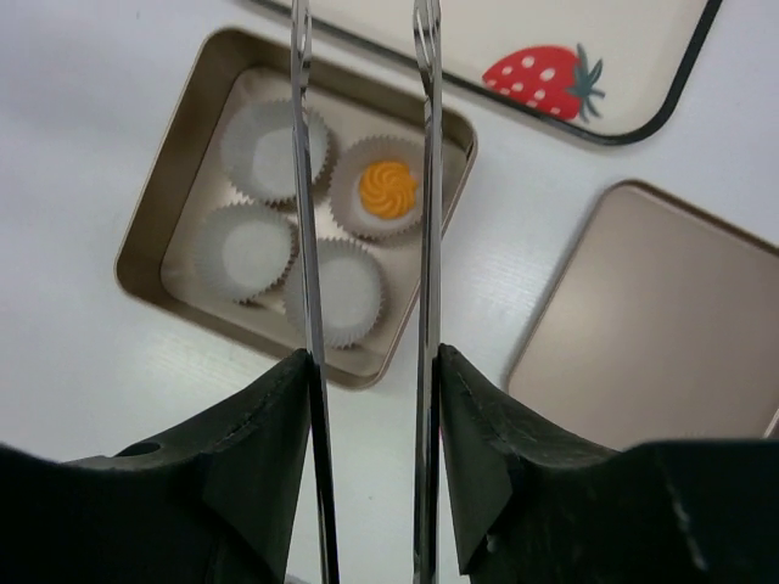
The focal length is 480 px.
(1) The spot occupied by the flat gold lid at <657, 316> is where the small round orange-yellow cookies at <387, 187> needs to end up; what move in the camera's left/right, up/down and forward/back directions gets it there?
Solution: 7.5 inches to the right, 3.5 inches down and 0.2 inches forward.
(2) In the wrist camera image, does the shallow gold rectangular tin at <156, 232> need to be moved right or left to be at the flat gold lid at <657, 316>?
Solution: Right.
